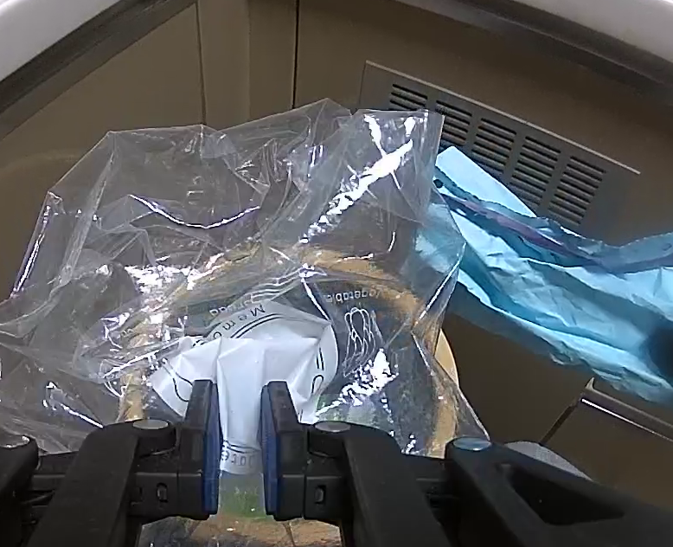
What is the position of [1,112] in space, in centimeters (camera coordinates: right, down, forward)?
(-17.9, -8.7, 30.6)

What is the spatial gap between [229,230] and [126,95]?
280 mm

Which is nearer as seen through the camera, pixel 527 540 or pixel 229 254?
pixel 527 540

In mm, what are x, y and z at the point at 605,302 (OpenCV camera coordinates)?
(91, 10, 205)

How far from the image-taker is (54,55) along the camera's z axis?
1.073 ft

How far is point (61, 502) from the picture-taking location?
0.072 m

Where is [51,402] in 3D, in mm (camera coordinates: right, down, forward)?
(-70, 33, 147)

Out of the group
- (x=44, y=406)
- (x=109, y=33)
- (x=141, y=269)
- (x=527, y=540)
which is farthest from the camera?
(x=109, y=33)

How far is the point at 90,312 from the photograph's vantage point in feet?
0.526

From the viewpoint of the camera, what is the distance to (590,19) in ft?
1.186

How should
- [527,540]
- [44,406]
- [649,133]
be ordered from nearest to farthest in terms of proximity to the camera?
1. [527,540]
2. [44,406]
3. [649,133]

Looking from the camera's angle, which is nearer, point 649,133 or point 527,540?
point 527,540

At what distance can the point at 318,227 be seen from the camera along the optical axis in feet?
0.580

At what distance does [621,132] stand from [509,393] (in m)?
0.343

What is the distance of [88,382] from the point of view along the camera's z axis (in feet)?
0.491

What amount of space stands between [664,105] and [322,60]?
0.273 meters

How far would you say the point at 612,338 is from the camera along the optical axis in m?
0.207

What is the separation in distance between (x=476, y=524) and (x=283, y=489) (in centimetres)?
3.2

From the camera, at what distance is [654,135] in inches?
16.24

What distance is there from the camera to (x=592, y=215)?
48.6 cm

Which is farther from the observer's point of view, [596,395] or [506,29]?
[596,395]

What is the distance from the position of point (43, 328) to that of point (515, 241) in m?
0.154

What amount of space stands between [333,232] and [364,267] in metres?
0.013
